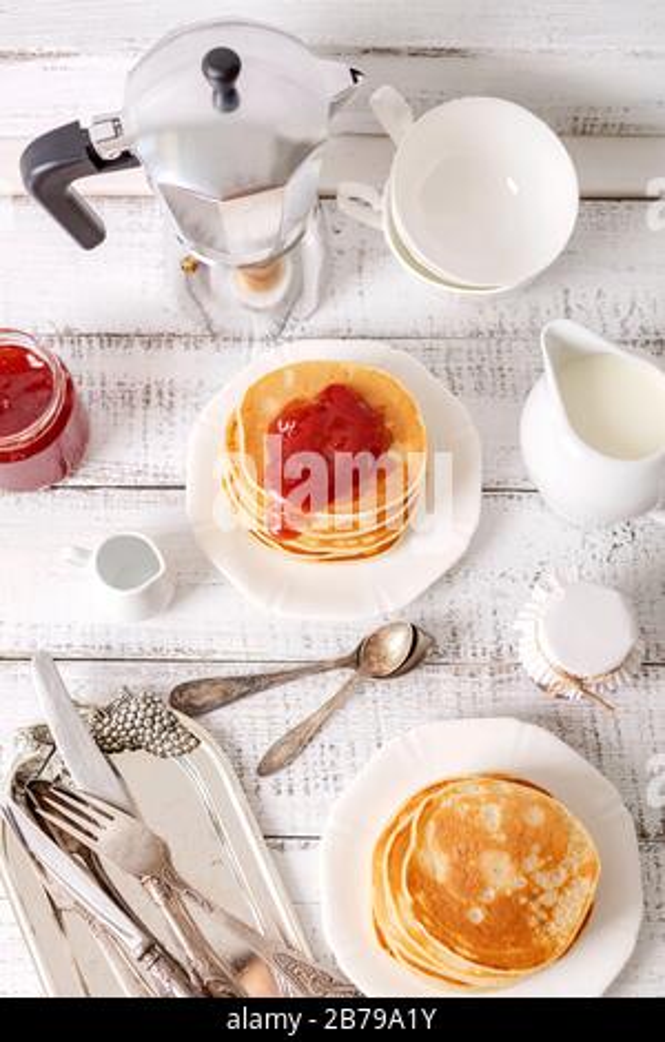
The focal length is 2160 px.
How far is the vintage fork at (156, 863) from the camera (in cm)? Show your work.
Opposite edges: (34, 782), (344, 997)
Actual size ≈ 24.0 cm
Apparent size = √((344 - 34)² + (997 - 782)²) = 377 px
Distance = focal length × actual size / apparent size = 2160 × 24.0 / 377 = 137.5 cm
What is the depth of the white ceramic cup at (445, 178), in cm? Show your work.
Opposite edges: (337, 193), (579, 193)
Actual size ≈ 16.3 cm
Apparent size = 579 - 337 = 242 px
Distance = focal length × actual size / apparent size = 2160 × 16.3 / 242 = 145.5 cm
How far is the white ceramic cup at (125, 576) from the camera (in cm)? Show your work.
Opposite edges: (66, 563), (167, 563)
Actual size ≈ 6.6 cm
Apparent size = 167 - 66 = 101 px
Distance = focal length × actual size / apparent size = 2160 × 6.6 / 101 = 141.1 cm
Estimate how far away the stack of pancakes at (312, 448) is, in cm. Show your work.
Opposite edges: (222, 464), (426, 462)
Actual size ≈ 13.3 cm
Apparent size = √((426 - 222)² + (464 - 462)²) = 204 px
Distance = focal length × actual size / apparent size = 2160 × 13.3 / 204 = 140.8 cm
